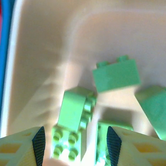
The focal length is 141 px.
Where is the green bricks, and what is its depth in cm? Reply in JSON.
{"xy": [116, 74], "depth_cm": 10.4}
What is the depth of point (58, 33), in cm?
12.2
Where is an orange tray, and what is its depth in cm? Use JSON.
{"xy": [41, 47], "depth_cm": 10.9}
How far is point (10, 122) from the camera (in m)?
0.102
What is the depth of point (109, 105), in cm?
13.9
